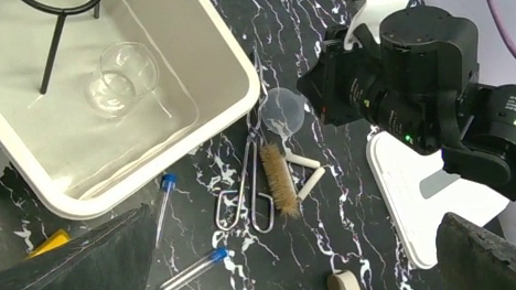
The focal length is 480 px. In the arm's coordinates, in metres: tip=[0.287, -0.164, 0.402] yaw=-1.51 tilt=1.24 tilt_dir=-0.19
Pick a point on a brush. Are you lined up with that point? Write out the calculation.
Brush: pixel (270, 154)
Going straight down, the gripper lands at: (63, 264)
Offset right in the image ≈ 0.216 m
Offset up in the image ≈ 0.140 m
Image right, in the arm's axes = (cos(yaw), sin(yaw)) = (cos(-1.51), sin(-1.51)) = (0.061, -0.998)
Image up, in the arm's axes = (-sin(yaw), cos(yaw)) = (0.998, 0.061)
Move = offset right × image right + offset up × image up = 0.216 × (0.061, -0.998) + 0.140 × (0.998, 0.061) = (0.153, -0.207) m
Target = tip + move = (0.287, -0.164) + (0.153, -0.207) = (0.440, -0.371) m
Distance to move = √(0.153² + (-0.207)²) = 0.257 m
Lined up (within 0.02 m)? 0.257 ≥ 0.02, so no
